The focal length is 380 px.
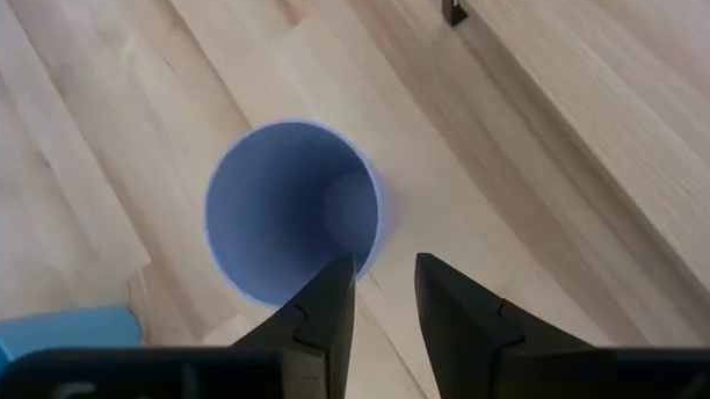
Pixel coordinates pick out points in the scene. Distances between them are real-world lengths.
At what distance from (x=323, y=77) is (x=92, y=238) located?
249 mm

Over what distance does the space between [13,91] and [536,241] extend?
1.564ft

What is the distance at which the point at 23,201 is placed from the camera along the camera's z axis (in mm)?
352

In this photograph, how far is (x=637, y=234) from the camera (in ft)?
0.77

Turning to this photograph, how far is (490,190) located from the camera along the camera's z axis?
0.835ft

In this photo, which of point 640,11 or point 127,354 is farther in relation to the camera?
point 640,11

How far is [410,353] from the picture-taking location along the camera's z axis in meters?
0.26

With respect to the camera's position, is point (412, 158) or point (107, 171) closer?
point (412, 158)

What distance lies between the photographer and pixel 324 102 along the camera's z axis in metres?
0.28

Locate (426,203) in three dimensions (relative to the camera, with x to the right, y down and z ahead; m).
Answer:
(0.050, 0.003, 0.264)

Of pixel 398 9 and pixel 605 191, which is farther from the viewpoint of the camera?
pixel 398 9

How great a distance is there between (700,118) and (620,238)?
8.0 centimetres

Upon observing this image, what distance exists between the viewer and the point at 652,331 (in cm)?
23.0

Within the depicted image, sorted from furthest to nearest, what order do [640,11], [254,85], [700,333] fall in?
[254,85]
[700,333]
[640,11]

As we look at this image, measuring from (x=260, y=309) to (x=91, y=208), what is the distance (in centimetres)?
18.4

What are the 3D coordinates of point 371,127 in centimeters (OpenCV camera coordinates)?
(1.2, -5.3, 27.5)

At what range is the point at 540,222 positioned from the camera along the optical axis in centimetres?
24.7

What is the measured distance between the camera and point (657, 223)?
193 mm

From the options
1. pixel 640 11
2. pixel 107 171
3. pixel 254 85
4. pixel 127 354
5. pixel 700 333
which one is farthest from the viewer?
pixel 107 171

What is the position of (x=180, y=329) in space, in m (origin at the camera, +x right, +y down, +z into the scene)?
(-0.144, 0.107, 0.308)

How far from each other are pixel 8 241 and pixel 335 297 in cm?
42.9

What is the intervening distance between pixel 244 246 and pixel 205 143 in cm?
16.6

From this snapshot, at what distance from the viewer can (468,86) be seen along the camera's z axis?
260 millimetres
